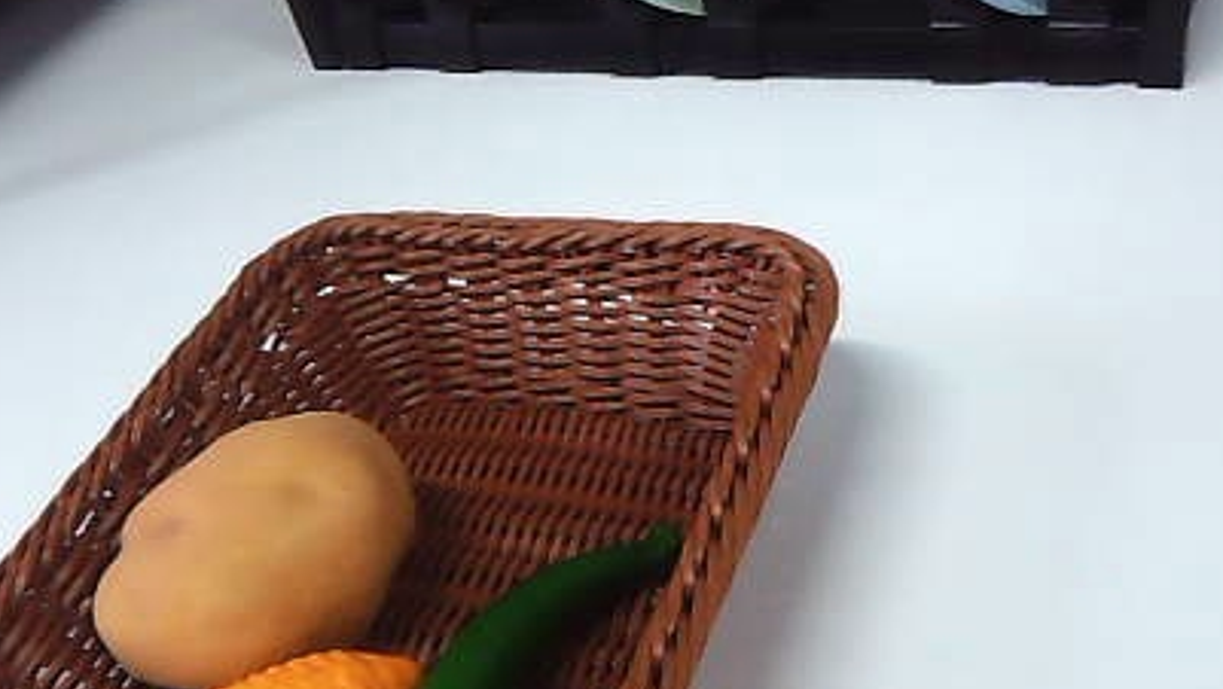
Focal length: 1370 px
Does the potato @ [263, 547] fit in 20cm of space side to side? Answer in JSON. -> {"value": true}
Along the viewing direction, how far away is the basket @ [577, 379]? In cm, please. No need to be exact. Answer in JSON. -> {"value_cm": 44}
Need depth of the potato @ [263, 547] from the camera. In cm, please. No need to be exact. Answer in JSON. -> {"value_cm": 35}
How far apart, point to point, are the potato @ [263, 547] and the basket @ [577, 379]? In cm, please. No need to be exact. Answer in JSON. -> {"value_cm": 13}
